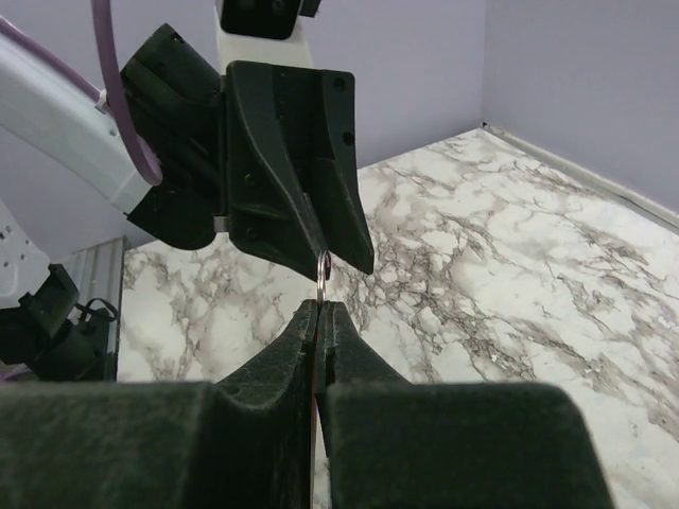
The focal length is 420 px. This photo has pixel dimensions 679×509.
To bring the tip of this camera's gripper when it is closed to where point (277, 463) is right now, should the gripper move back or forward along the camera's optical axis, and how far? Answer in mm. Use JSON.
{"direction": "back", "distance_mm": 94}

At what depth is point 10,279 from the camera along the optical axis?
39.3cm

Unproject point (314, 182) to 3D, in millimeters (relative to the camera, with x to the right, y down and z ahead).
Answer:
(-15, -42, 241)

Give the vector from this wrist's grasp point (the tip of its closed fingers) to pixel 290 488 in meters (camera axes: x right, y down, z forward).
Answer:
(-0.001, 0.018, -0.085)

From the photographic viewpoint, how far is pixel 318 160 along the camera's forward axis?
0.235 metres

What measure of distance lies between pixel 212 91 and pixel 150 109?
43 millimetres

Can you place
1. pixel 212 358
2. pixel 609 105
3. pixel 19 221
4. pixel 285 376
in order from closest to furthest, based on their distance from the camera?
pixel 285 376
pixel 212 358
pixel 609 105
pixel 19 221

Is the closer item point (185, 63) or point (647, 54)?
point (185, 63)

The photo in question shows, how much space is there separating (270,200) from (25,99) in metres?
0.205

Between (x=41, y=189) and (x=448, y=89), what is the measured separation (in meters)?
0.736

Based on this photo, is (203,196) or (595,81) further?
(595,81)

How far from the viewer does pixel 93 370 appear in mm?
500

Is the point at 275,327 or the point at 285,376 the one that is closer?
the point at 285,376

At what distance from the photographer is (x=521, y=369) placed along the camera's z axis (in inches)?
16.37

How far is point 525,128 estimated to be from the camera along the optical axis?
2.527 ft

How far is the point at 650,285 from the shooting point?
46.6 centimetres

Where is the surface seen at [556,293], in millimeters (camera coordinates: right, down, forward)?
(250, 43, 482)

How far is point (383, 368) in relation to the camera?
8.6 cm

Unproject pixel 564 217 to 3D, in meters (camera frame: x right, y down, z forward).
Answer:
(0.312, -0.054, 0.580)

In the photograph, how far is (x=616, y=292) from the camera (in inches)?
18.40

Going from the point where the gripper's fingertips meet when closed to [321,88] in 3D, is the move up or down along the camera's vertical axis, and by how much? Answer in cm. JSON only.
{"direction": "up", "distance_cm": 11.1}

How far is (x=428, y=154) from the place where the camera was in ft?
2.563

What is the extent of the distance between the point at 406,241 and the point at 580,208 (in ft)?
0.826

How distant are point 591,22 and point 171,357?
0.716m

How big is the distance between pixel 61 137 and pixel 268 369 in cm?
30.7

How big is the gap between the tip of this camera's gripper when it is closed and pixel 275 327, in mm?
382

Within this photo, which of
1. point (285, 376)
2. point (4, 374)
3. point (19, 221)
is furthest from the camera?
point (19, 221)
